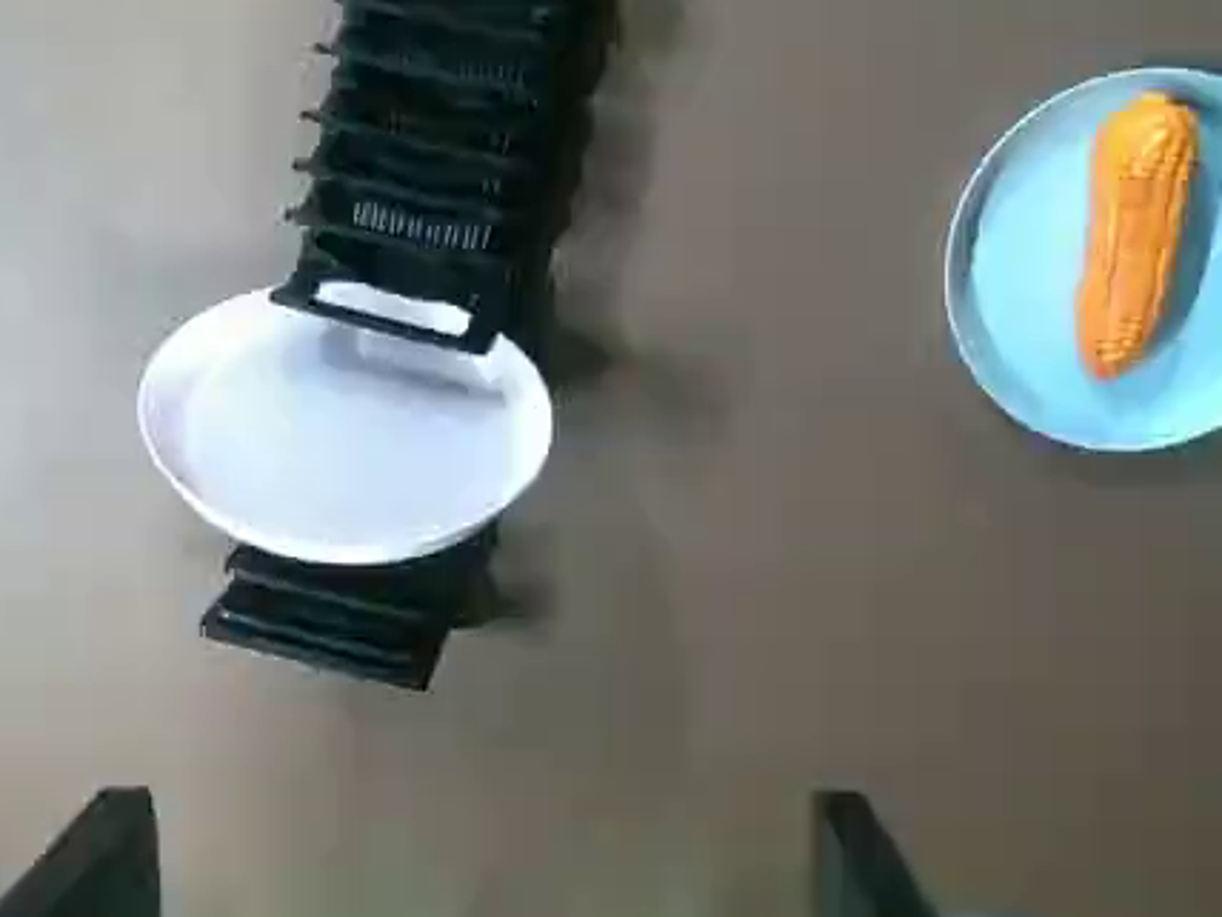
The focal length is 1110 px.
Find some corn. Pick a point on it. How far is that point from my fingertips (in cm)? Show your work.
Where the fingertips would meet: pixel (491, 801), depth ~ 15.6 cm
Corn: pixel (1149, 149), depth ~ 49.7 cm
Forward = object depth - fingertip depth = 49.7 - 15.6 = 34.1 cm
Right of the fingertips ~ 27.9 cm
Down from the fingertips ~ -17.4 cm
Total distance = sqrt(forward**2 + right**2 + down**2) = sqrt(34.1**2 + 27.9**2 + (-17.4)**2) = 47.4 cm
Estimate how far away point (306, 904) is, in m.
0.671
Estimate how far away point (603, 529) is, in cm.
60.5
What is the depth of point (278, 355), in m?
0.542
